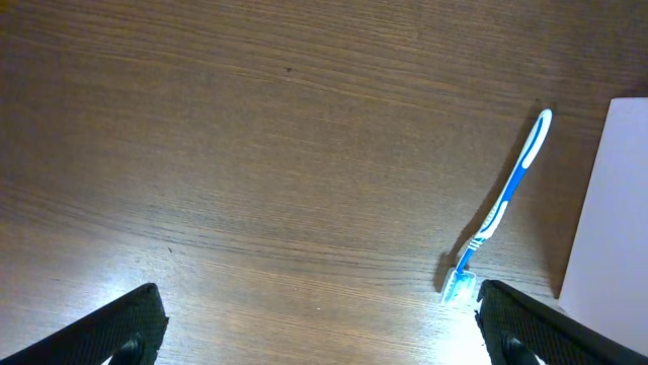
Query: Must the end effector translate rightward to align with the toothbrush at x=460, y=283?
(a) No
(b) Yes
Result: b
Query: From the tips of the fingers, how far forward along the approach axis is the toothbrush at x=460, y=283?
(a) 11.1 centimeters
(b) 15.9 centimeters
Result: b
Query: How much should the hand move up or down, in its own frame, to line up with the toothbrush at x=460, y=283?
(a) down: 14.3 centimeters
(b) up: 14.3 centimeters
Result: a
